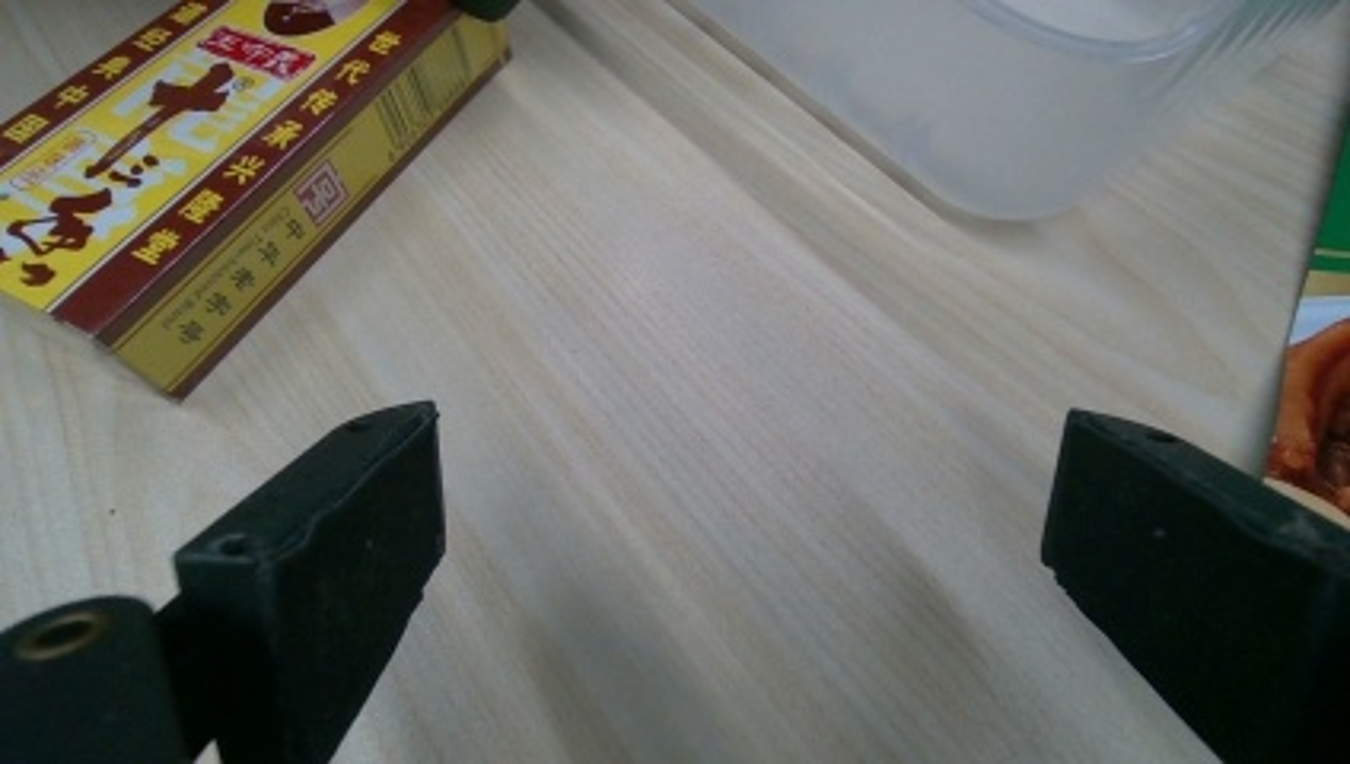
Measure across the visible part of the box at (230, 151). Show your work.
Physical size ≈ 6.3 cm
Edge pixels: (118, 44), (327, 244)
Apparent size = √((327 − 118)² + (244 − 44)²) = 289 px
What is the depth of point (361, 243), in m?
0.15
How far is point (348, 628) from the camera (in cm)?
6.6
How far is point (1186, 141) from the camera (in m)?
0.17
